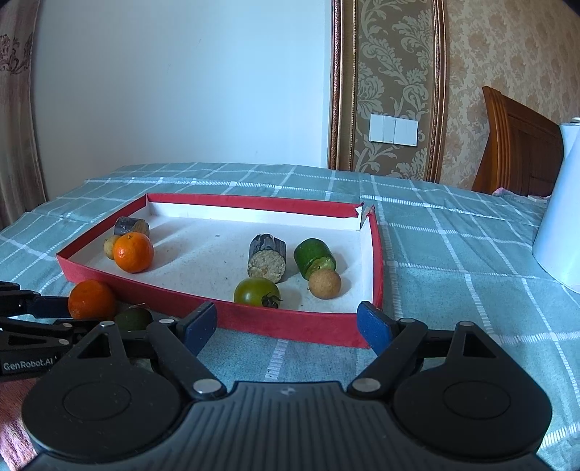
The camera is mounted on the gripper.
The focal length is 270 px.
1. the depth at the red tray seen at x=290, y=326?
Roughly 171 mm
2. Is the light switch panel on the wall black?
No, the switch panel is white.
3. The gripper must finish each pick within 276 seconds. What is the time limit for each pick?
Each pick must be finished within 276 seconds.
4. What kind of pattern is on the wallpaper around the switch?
The wallpaper has a leafy, floral pattern.
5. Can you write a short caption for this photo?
A black gripper faces a shallow box of round, colourful items on a cloth-covered surface.
